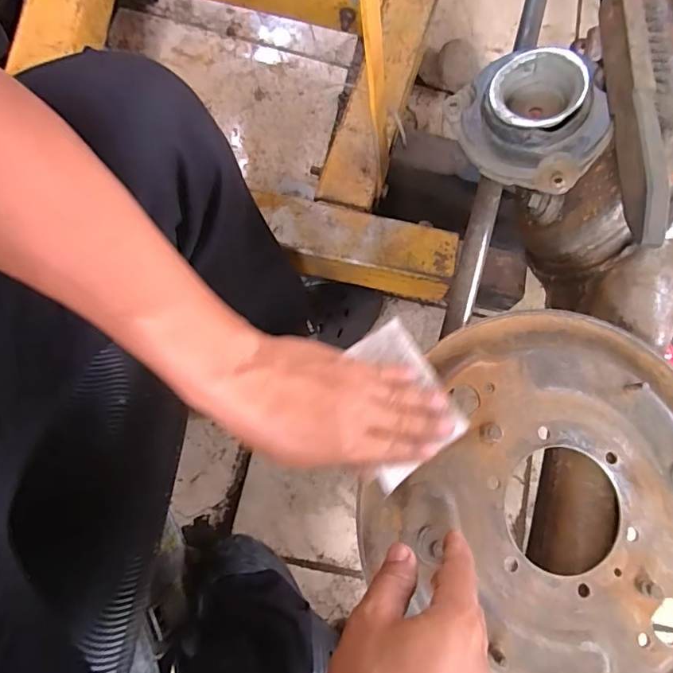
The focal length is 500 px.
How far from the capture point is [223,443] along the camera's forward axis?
709 mm

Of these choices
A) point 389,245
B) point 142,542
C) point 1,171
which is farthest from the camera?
point 389,245

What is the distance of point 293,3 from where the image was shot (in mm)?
729

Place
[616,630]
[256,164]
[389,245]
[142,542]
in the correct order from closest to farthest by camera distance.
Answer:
[616,630] → [142,542] → [389,245] → [256,164]

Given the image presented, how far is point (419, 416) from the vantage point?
13.98 inches

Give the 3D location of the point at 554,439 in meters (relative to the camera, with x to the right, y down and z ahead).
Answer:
(0.169, 0.080, 0.370)

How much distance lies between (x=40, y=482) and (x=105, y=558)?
0.089 metres

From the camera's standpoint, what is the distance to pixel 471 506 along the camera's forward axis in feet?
1.151

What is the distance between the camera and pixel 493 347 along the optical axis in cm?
39.5

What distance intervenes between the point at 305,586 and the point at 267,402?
462 mm

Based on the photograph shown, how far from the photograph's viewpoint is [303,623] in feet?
1.799

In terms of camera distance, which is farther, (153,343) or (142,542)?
(142,542)

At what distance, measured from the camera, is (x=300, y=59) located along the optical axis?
2.832 feet

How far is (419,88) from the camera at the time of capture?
0.851 m

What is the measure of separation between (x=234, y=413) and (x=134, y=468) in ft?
0.821

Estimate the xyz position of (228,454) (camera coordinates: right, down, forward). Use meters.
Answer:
(-0.145, 0.164, 0.707)

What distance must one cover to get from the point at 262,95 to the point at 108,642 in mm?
773

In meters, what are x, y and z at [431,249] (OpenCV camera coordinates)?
(0.122, -0.109, 0.617)

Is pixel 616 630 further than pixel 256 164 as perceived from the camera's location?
No

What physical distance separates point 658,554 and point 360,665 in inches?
10.57

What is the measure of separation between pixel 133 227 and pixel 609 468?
36.9 centimetres

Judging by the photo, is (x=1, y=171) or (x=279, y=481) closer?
(x=1, y=171)

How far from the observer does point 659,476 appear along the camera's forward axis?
1.190ft
